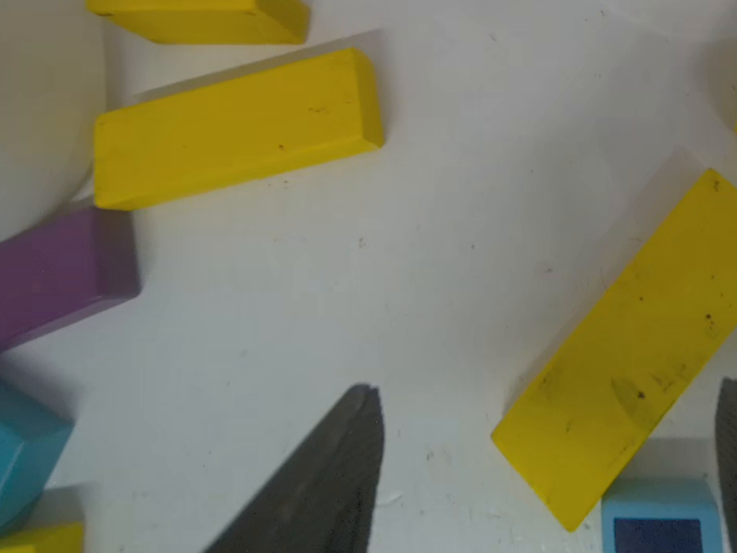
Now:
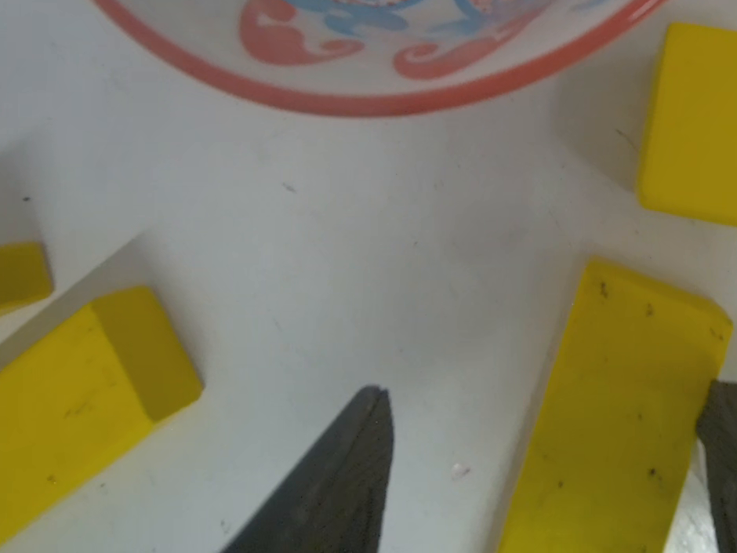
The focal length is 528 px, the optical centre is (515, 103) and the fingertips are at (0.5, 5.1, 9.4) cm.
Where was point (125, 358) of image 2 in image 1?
[360, 90]
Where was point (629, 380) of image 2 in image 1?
[713, 251]
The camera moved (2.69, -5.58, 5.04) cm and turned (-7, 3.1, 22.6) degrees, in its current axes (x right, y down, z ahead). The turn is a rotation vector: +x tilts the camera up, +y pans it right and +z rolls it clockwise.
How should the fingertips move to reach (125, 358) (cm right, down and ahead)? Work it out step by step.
Same point in image 1: (360, 90)
Lens distortion: small
Corrected for the turn = (360, 90) rotated by (7, -3.1, -22.6) degrees = (323, 94)
Disparity in y = 94 - 358 = -264 px
Pixels from centre = 94 - 103 = -9 px
Depth = (focal length * move down - pixels from centre * move ahead) / disparity = (528 * (-5.58) - (-9) * 5.04) / (-264) = (-2946.24 - (-45.36)) / (-264) = -2900.88 / (-264) = 11.0 cm
Right of the camera ~ -8.2 cm
Down from the camera ~ 5.0 cm
From the fingertips = (right, down, depth) - fingertips = (-8.2, 5.0, 11.0) - (0.5, 5.1, 9.4) = (-8.7, -0.1, 1.6) cm
Between the fingers? no
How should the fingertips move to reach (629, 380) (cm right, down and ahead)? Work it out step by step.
Same point in image 1: (713, 251)
Lens distortion: small
Corrected for the turn = (713, 251) rotated by (7, -3.1, -22.6) degrees = (706, 105)
Disparity in y = 105 - 380 = -275 px
Pixels from centre = 105 - 103 = 2 px
Depth = (focal length * move down - pixels from centre * move ahead) / disparity = (528 * (-5.58) - 2 * 5.04) / (-275) = (-2946.24 - 10.08) / (-275) = -2956.32 / (-275) = 10.8 cm
Right of the camera ~ 2.3 cm
Down from the camera ~ 5.3 cm
From the fingertips = (right, down, depth) - fingertips = (2.3, 5.3, 10.8) - (0.5, 5.1, 9.4) = (1.8, 0.2, 1.4) cm
Between the fingers? maybe
